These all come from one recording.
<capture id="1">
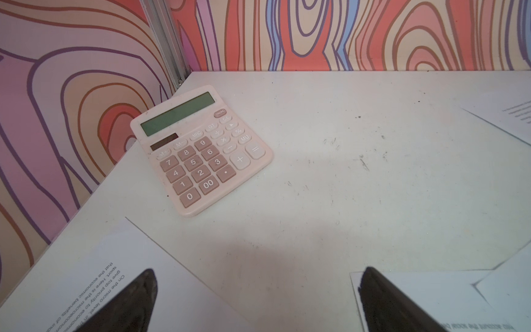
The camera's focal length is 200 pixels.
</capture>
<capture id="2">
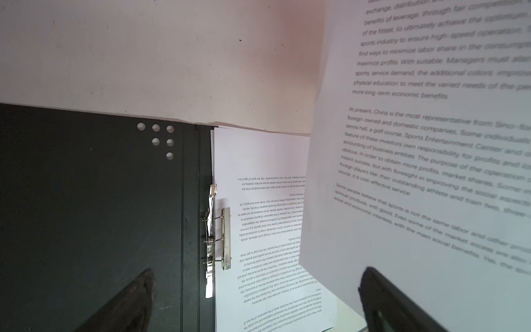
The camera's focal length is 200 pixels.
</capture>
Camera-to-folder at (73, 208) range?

0.192 m

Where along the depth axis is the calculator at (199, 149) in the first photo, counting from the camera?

0.238 m

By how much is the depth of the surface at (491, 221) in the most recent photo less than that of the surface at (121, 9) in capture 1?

0.176 m

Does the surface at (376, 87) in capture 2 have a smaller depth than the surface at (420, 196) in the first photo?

Yes

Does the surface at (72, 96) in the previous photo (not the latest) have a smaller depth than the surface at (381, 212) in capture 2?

No

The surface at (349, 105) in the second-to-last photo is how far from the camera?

0.309 m

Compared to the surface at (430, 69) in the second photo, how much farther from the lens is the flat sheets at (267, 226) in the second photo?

0.163 m

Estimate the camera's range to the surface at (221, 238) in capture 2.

0.263 m

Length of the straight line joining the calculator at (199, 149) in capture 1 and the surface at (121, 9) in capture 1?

0.260 m

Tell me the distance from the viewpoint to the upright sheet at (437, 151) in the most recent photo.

0.140 m

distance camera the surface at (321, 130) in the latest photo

0.197 m

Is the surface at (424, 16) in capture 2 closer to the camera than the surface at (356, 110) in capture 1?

Yes

